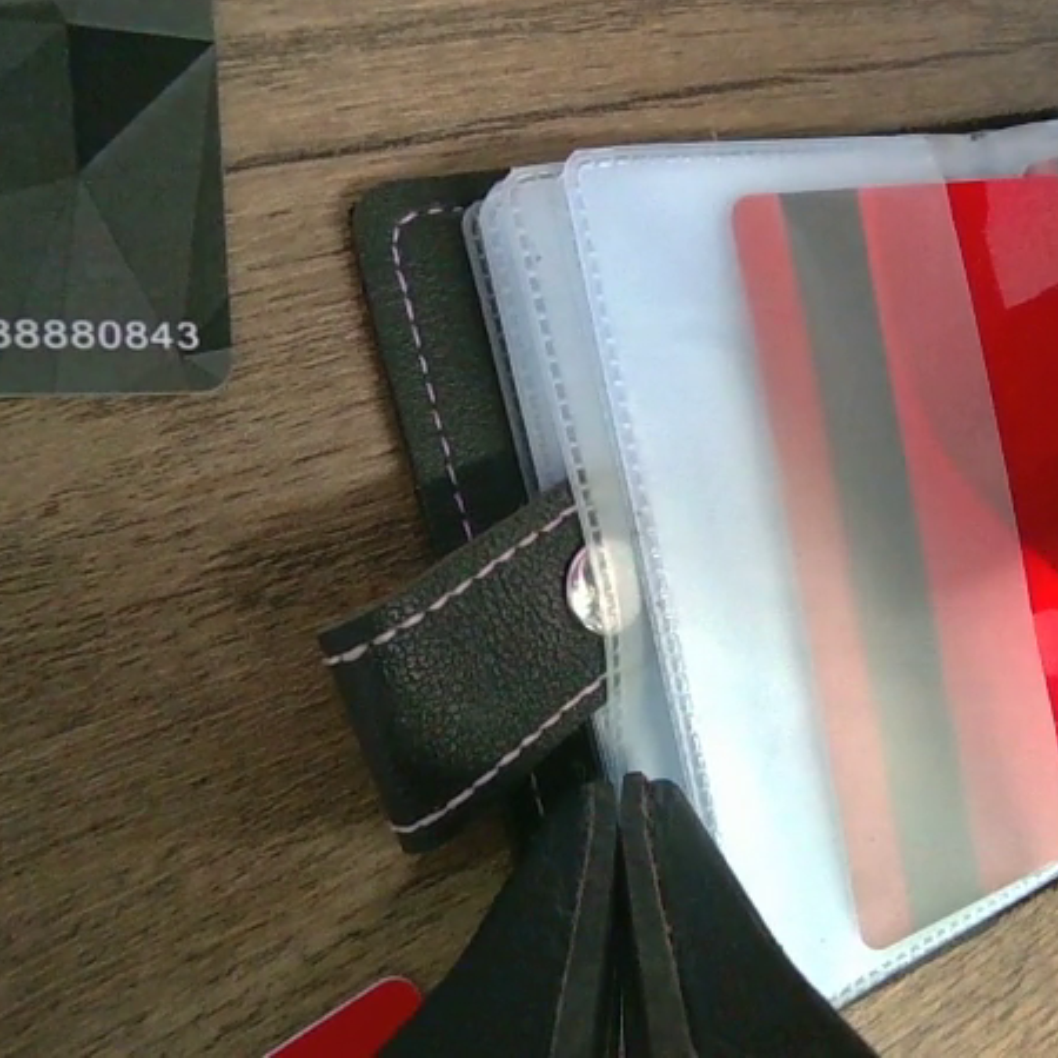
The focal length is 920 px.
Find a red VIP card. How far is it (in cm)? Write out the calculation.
Pixel: (920, 311)
Endpoints: (898, 185), (1020, 875)
Span in the image = √((1020 − 898)² + (875 − 185)²) = 701 px
Actual span ≈ 8.4 cm
Distance from the camera = focal length × actual span / span in the image = 920 × 8.4 / 701 = 11.0 cm
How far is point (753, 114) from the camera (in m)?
0.12
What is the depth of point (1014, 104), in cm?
13.4
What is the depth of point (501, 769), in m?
0.08
